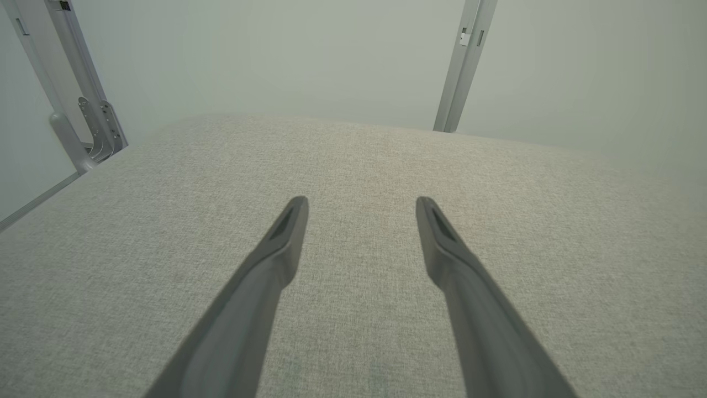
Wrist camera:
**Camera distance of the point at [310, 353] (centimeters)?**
16.0 centimeters.

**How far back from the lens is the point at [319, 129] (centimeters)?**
41.7 centimeters.

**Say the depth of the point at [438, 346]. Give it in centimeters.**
16.8 centimeters.

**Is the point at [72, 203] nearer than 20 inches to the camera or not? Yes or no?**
Yes.

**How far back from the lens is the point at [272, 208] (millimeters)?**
252 millimeters.

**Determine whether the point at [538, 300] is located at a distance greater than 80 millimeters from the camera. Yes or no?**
Yes.

